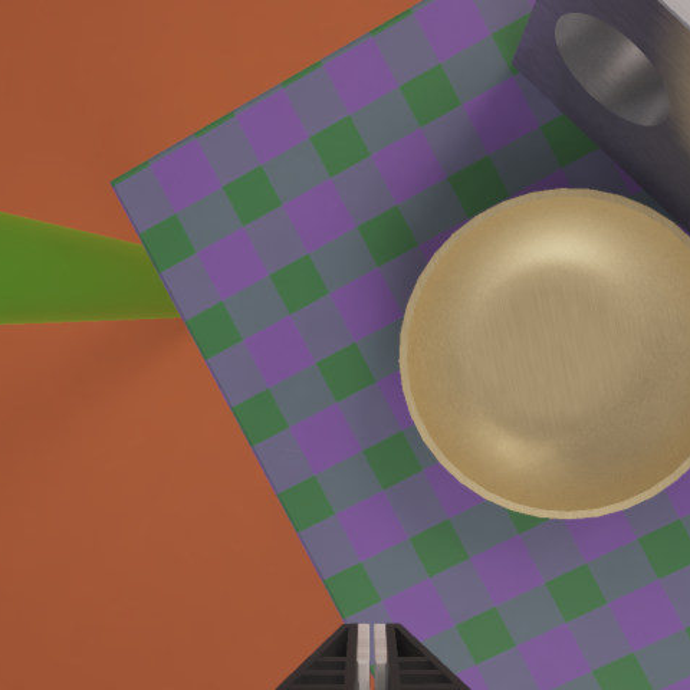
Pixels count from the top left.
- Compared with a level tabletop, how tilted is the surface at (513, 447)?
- 33 deg
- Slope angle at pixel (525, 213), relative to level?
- 58 deg
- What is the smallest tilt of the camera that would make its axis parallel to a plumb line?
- 7 deg
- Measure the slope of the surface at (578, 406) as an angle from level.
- 0 deg
